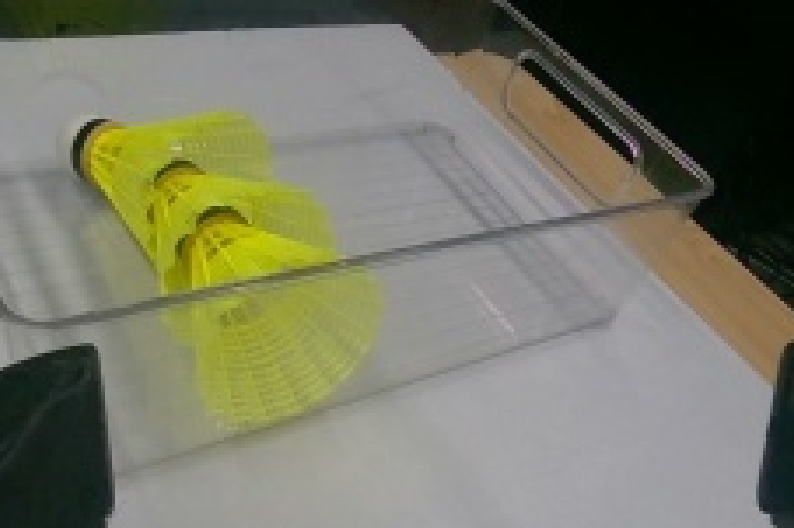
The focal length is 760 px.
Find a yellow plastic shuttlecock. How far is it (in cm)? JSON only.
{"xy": [229, 229], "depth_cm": 24.2}
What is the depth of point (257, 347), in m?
0.21
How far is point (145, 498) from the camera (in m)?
0.23
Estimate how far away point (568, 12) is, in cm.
136.6
